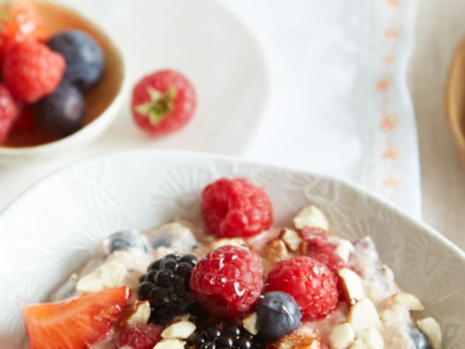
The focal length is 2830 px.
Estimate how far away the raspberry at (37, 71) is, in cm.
104.1
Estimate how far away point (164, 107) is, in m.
1.06
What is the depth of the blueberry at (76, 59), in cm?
105.8
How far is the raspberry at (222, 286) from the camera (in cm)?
93.8
